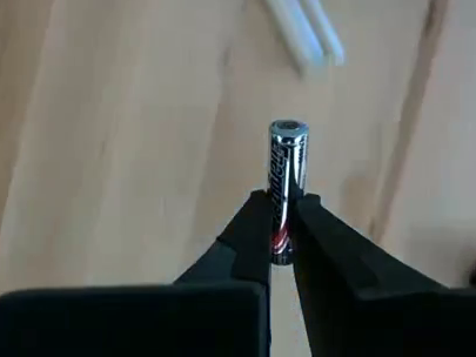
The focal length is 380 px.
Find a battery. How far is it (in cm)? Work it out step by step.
Position in the image: (283, 188)
Edge pixels: (285, 265), (289, 120)
Size in pixels = √((289 − 285)² + (265 − 120)²) = 145 px
True size ≈ 3.6 cm
Depth = focal length × true size ÷ size in pixels = 380 × 3.6 ÷ 145 = 9.4 cm
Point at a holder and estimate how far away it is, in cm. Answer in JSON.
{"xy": [299, 15], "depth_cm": 18.7}
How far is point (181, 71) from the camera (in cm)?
18.3
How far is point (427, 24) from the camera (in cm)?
19.1
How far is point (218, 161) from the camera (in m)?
0.18
